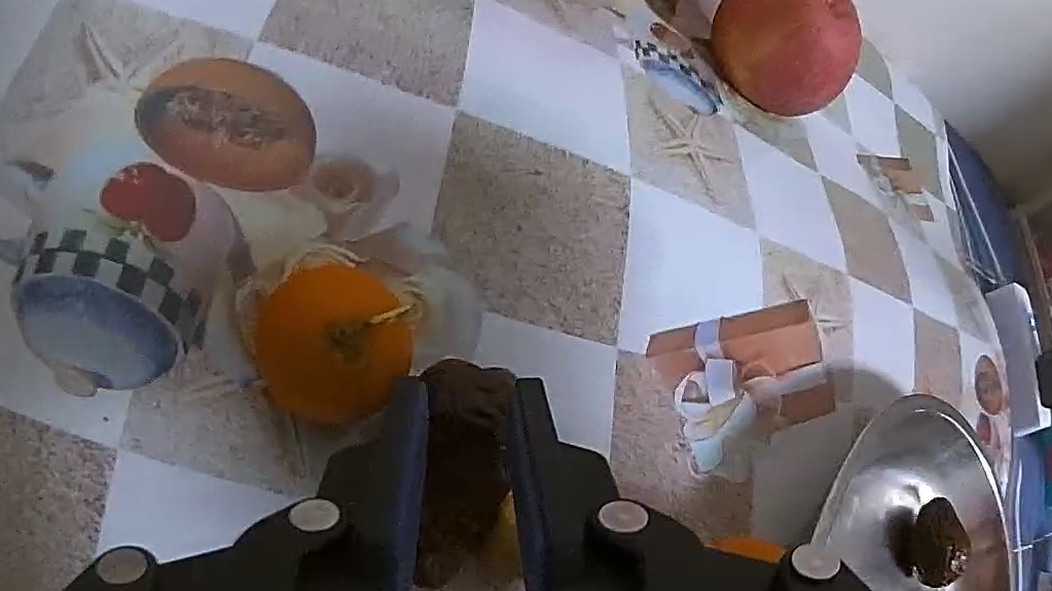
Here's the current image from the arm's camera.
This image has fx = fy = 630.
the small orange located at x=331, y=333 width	3.4 cm
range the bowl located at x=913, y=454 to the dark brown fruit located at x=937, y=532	4.1 cm
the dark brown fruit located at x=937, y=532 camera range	20.1 cm
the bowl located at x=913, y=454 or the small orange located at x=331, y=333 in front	The small orange
